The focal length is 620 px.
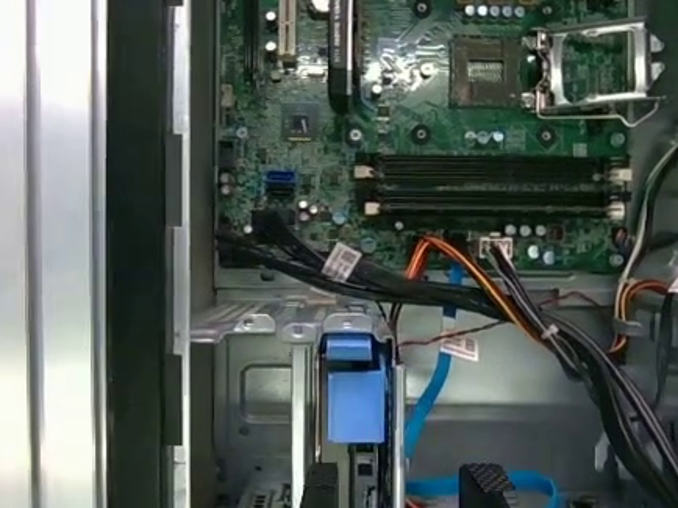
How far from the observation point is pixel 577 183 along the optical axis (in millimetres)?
361

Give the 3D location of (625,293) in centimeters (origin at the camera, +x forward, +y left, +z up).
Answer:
(34.9, -16.5, -2.3)

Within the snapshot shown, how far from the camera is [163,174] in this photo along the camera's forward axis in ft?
0.703

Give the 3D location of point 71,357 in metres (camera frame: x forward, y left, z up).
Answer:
(0.390, 0.166, -0.064)

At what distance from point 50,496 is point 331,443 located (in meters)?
0.252

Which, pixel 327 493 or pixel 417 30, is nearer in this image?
pixel 327 493

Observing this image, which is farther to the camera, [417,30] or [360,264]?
[417,30]

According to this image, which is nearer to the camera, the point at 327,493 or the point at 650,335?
the point at 327,493

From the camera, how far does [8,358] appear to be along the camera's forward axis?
1.285 ft

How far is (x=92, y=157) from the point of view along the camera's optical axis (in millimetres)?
389

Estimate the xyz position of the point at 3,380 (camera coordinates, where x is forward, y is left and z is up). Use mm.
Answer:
(392, 209, -79)

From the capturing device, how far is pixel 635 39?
0.345 m

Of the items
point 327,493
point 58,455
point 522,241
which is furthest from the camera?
point 58,455

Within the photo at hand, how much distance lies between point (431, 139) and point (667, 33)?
14.2 centimetres

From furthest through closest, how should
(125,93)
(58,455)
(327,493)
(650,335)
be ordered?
(58,455) > (650,335) > (125,93) > (327,493)

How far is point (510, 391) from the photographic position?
38.8 cm

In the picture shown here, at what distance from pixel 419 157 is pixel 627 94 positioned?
0.123 m

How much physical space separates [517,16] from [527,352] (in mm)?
206

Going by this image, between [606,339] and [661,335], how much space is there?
0.075m

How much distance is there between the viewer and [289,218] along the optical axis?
0.361 m

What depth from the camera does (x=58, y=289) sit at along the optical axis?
0.390 meters

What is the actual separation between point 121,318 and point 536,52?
28.2cm

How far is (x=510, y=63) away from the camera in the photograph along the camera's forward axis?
0.365 meters
